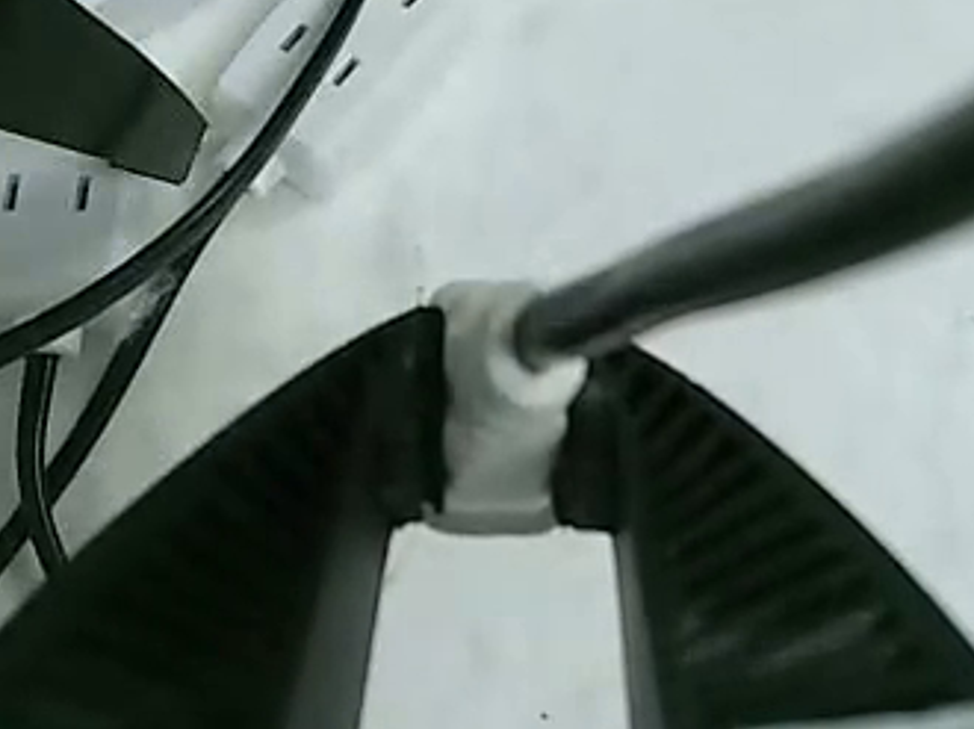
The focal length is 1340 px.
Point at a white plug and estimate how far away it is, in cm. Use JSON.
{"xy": [482, 447], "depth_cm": 12.3}
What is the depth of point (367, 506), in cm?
10.9
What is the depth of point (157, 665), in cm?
8.6
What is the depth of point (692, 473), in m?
0.110
